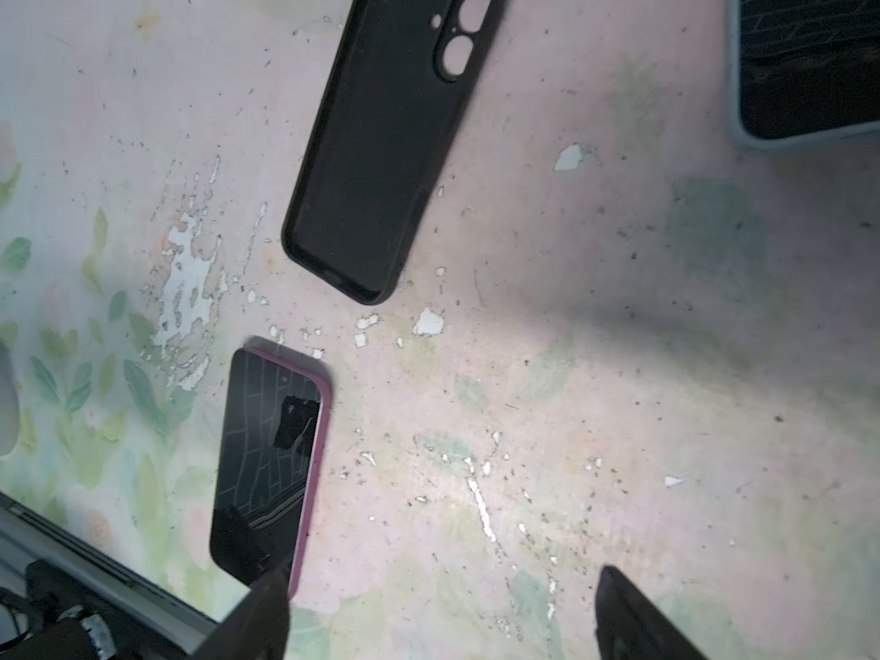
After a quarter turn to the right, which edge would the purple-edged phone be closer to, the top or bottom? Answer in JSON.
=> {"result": "top"}
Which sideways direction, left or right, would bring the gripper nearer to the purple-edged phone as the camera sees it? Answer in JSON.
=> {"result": "left"}
